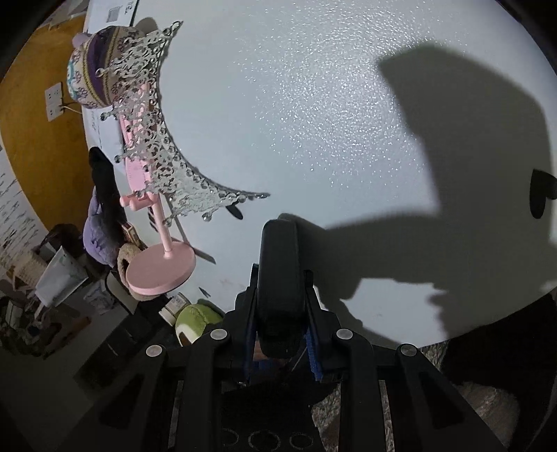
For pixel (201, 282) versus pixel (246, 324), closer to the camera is pixel (246, 324).
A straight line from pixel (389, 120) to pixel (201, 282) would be 34.4 cm long.
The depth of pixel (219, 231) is 20.2 cm.
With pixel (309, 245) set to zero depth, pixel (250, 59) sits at -6.5 cm.
